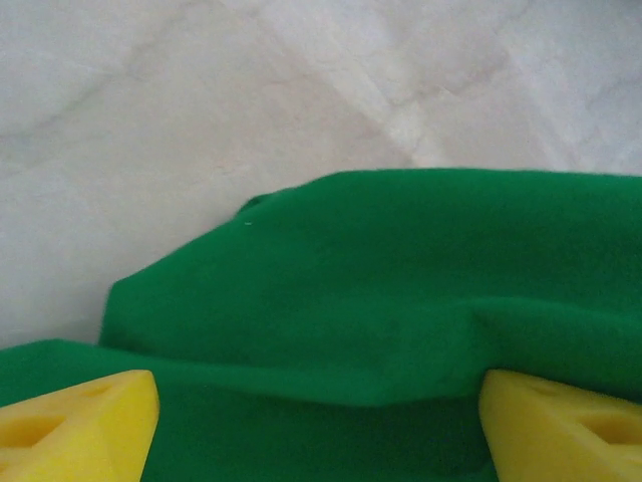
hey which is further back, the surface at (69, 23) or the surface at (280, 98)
the surface at (280, 98)
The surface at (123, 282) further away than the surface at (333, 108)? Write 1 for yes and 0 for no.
0
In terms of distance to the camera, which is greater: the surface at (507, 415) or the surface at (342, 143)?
the surface at (342, 143)
